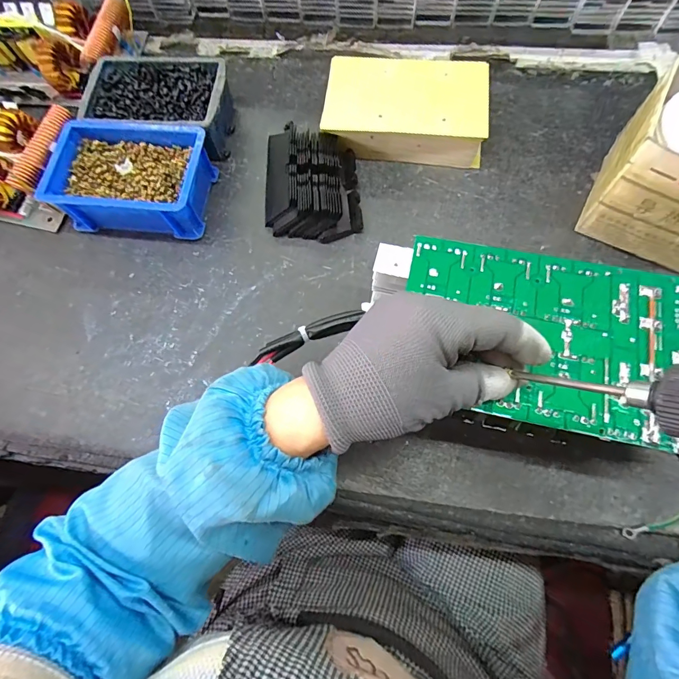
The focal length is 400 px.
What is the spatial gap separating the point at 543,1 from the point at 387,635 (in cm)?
71.0

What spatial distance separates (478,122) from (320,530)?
0.484 m

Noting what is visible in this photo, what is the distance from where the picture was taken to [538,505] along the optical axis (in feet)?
1.037

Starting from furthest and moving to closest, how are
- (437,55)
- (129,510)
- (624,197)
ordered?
(437,55) → (624,197) → (129,510)

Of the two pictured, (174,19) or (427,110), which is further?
(174,19)

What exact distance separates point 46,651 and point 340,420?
18.7 centimetres

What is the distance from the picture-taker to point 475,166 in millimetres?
433

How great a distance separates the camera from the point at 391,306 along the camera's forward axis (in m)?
0.229

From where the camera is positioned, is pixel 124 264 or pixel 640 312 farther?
pixel 124 264

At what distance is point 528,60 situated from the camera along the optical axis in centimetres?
48.7

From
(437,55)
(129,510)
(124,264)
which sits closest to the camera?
(129,510)

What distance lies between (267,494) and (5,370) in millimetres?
319

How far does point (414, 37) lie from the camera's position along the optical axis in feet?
1.709

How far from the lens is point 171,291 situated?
395mm

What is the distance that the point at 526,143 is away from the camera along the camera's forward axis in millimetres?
444

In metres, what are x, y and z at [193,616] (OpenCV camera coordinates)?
(-0.100, 0.191, 0.277)

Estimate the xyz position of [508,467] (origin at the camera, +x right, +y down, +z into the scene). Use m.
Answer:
(0.139, 0.105, 0.330)

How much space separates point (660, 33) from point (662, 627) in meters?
0.649

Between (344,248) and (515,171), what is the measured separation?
0.205 m

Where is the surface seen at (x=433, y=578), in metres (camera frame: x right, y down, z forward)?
(0.103, 0.261, 0.439)

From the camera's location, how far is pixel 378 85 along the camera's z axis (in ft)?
1.387

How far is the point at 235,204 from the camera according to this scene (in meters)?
0.433

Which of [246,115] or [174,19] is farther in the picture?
[174,19]
